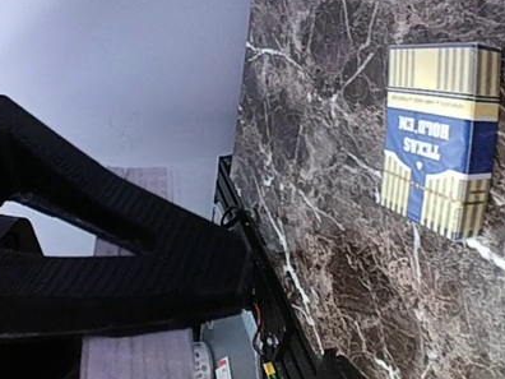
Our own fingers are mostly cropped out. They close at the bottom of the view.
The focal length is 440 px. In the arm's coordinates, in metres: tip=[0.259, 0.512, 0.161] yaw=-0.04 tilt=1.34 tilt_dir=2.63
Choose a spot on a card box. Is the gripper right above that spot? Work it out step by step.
Card box: at (438, 137)
Where the gripper would land: (214, 378)
Gap right in the image ≈ -0.066 m, after correcting for the viewing angle (in raw pixels, the point is right of the landing spot)
Gap up in the image ≈ 0.061 m
Image right, in the arm's axes = (cos(yaw), sin(yaw)) = (cos(-0.04), sin(-0.04)) = (0.999, -0.040)
Image up, in the arm's axes = (-sin(yaw), cos(yaw)) = (0.040, 0.999)
Move = gap right × image right + gap up × image up = -0.066 × (0.999, -0.040) + 0.061 × (0.040, 0.999) = (-0.063, 0.064) m
Target = tip + move = (0.259, 0.512) + (-0.063, 0.064) = (0.196, 0.576) m
Distance to move = √((-0.063)² + 0.064²) = 0.090 m
Lined up (within 0.02 m)? 0.090 ≥ 0.02, so no
